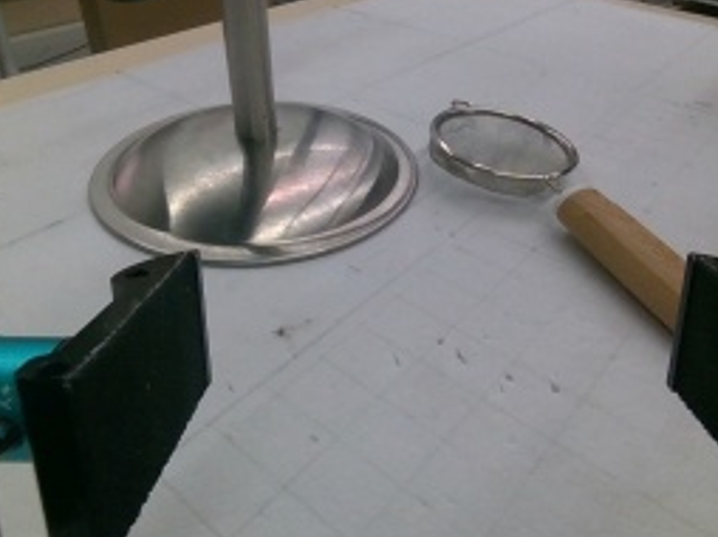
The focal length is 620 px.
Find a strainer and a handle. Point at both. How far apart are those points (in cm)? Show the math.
Strainer: at (493, 148), depth ≈ 31.3 cm
Handle: at (623, 244), depth ≈ 22.5 cm
Gap in the image plane ≈ 6.0 cm
Depth gap = 31.3 - 22.5 = 8.8 cm
Distance = sqrt(gap in the image plane^2 + depth gap^2) = sqrt(6.0^2 + 8.8^2) = 10.7 cm
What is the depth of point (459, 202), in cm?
27.8
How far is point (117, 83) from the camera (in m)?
0.375
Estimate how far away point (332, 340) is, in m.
0.204
